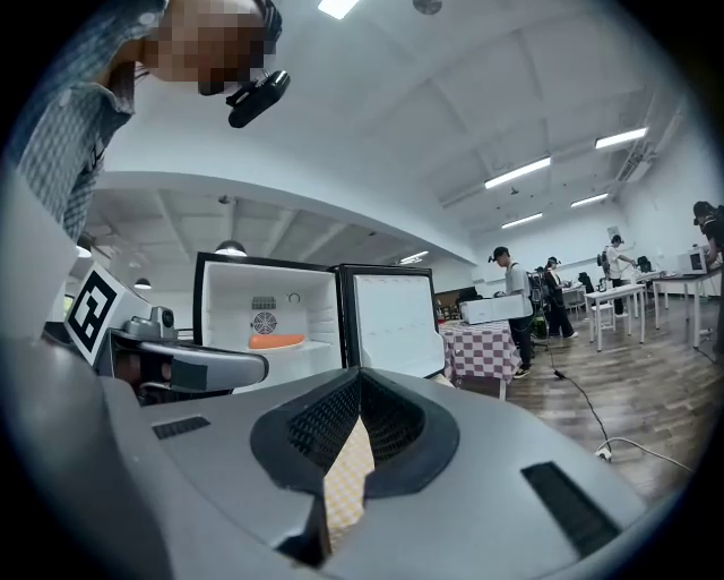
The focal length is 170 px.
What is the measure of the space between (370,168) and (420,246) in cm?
163.7

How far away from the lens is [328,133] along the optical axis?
1745 mm

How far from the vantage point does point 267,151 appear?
3.941 feet

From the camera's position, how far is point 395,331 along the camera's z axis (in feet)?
1.927

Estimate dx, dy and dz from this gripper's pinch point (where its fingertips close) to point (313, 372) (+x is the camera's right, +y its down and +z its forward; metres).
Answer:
(-0.190, 0.293, 0.537)

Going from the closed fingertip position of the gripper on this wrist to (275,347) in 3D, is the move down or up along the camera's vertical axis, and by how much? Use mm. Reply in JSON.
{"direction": "down", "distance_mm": 114}

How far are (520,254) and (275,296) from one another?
5.774m

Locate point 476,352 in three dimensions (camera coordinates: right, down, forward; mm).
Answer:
(1007, 578, 1290)

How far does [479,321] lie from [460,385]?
69.5 centimetres

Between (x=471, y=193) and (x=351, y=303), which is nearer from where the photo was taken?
(x=351, y=303)

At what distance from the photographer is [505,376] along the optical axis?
1064 millimetres

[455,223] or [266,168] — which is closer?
[266,168]

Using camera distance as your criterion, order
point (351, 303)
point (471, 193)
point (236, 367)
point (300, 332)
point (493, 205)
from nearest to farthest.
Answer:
point (236, 367) < point (351, 303) < point (300, 332) < point (471, 193) < point (493, 205)

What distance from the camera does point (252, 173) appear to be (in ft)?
3.619

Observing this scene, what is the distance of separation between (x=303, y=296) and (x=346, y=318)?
0.269m

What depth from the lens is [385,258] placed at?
5.250 metres

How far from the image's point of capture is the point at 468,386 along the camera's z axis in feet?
4.555

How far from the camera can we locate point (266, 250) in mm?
4061

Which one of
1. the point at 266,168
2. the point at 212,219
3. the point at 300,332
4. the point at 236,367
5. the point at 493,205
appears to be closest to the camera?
the point at 236,367

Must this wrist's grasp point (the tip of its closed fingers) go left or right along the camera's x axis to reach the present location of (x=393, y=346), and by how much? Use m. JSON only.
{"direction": "right", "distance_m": 0.114}

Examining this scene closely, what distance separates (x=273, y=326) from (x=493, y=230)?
19.441 feet

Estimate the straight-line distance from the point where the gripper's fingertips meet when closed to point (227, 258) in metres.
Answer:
0.428

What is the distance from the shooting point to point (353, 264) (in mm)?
561

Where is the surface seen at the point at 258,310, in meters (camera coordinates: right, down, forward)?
(-0.377, 0.086, 0.564)

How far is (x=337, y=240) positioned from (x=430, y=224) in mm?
2152

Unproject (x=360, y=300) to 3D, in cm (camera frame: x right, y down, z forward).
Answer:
(-0.6, 4.3, 53.7)

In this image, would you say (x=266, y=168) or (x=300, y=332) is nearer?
(x=300, y=332)
